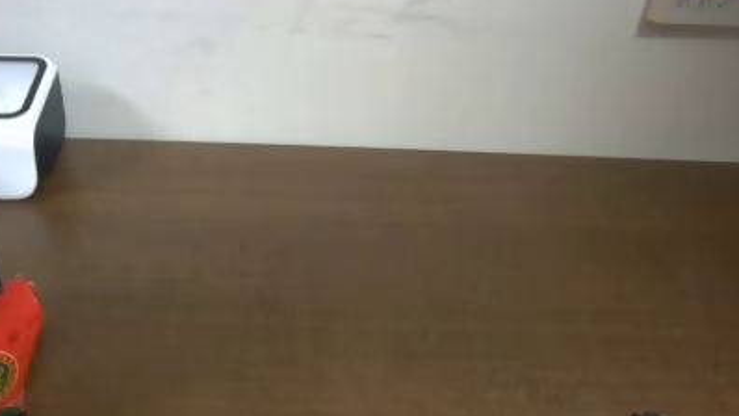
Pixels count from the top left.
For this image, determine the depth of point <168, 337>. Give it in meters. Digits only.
0.350
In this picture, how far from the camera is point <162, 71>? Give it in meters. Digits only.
0.574
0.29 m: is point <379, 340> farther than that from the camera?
yes
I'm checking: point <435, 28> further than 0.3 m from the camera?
yes
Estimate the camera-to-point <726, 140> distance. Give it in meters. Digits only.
0.664
